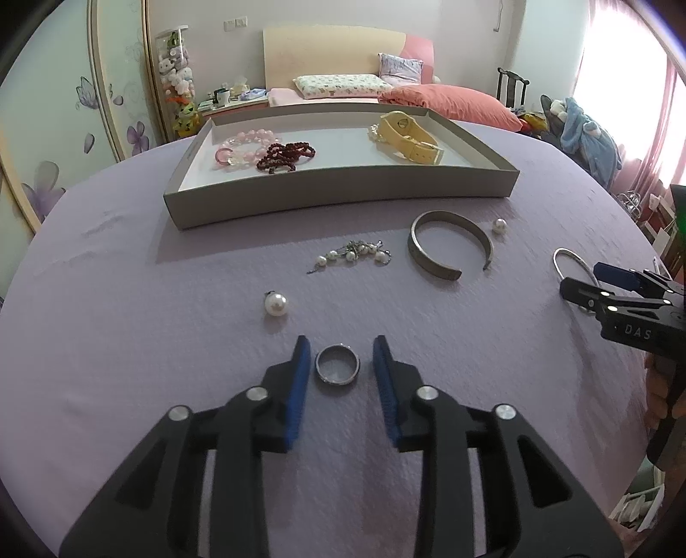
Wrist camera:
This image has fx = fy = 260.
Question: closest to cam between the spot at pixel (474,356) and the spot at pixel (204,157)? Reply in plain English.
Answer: In this photo, of the spot at pixel (474,356) and the spot at pixel (204,157), the one closer to the camera is the spot at pixel (474,356).

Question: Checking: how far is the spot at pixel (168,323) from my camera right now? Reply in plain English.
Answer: Judging by eye, the spot at pixel (168,323) is 132 mm from the camera.

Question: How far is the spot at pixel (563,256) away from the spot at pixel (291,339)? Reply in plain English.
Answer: The spot at pixel (291,339) lies at a distance from the spot at pixel (563,256) of about 257 mm.

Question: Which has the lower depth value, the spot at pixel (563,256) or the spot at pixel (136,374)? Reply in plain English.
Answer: Checking the spot at pixel (563,256) against the spot at pixel (136,374), the one with less depth is the spot at pixel (136,374).

